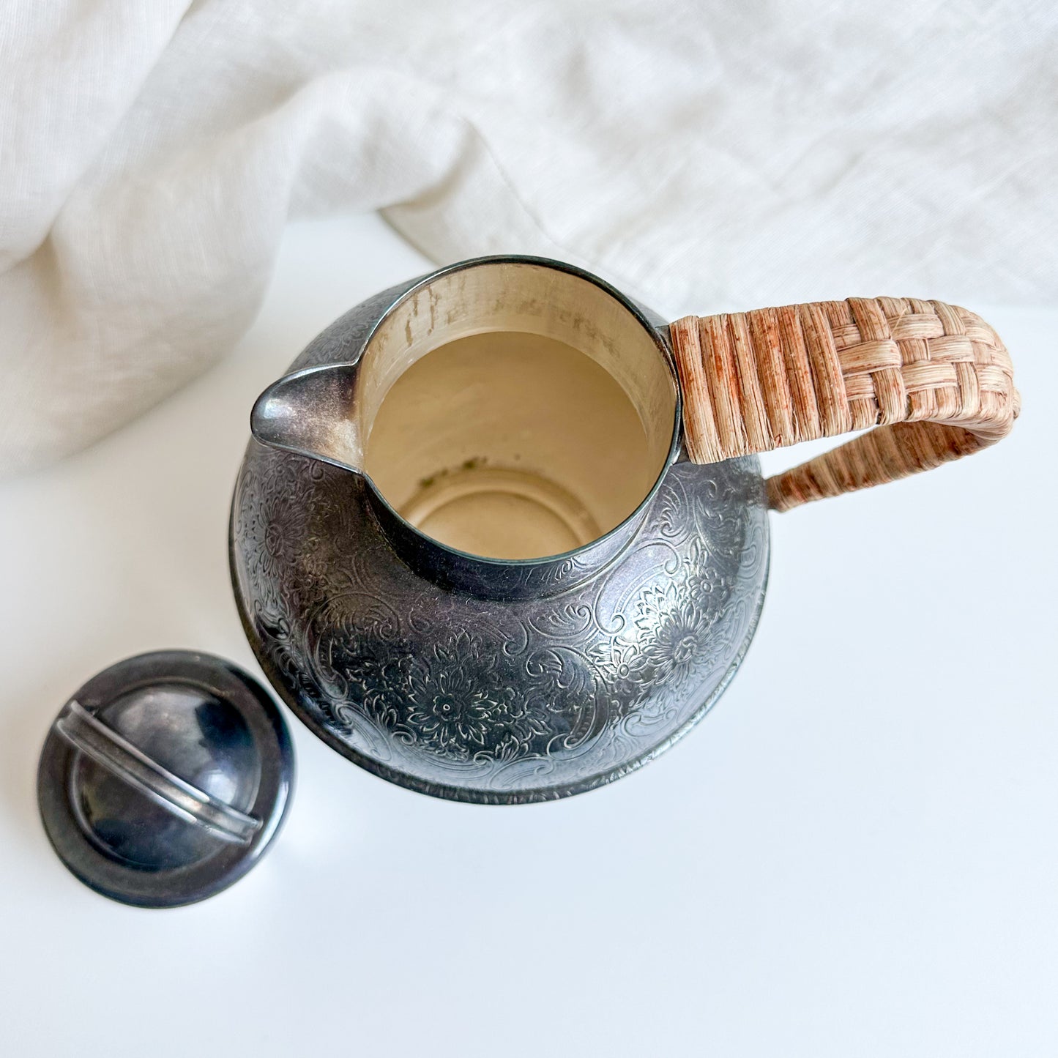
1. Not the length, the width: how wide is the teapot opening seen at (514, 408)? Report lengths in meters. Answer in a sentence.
The span of the teapot opening seen at (514, 408) from edge to edge is 0.079 m.
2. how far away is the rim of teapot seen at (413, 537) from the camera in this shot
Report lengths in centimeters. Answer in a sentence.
In this image, the depth of the rim of teapot seen at (413, 537) is roughly 33.5 cm.
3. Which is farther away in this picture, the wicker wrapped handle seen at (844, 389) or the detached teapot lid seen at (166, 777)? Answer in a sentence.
When the wicker wrapped handle seen at (844, 389) and the detached teapot lid seen at (166, 777) are compared by camera distance, the farther is the detached teapot lid.
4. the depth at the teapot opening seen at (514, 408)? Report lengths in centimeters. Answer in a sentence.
The camera is separated from the teapot opening seen at (514, 408) by 43.0 cm.
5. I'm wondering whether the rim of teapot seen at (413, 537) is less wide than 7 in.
yes
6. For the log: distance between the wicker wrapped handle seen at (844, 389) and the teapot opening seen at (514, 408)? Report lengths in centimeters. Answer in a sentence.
From the wicker wrapped handle seen at (844, 389) to the teapot opening seen at (514, 408) it is 12.5 cm.
